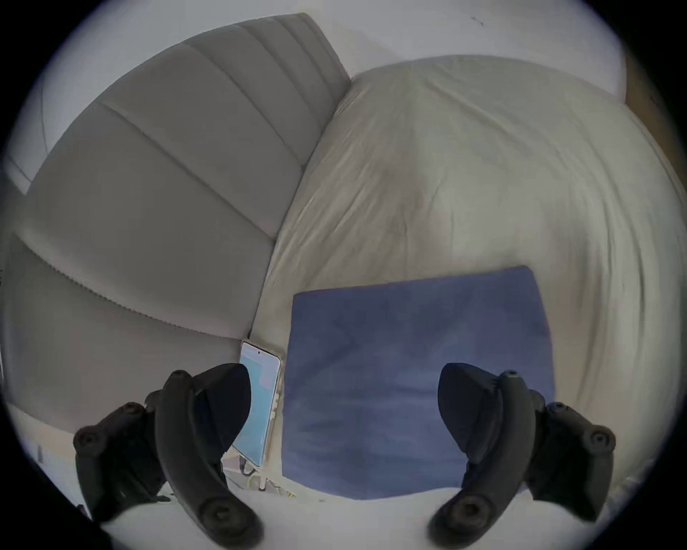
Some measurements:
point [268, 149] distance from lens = 27.4 cm
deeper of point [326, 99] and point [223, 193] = point [326, 99]
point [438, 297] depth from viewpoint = 17.9 cm
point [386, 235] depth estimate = 23.4 cm
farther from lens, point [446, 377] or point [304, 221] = point [304, 221]
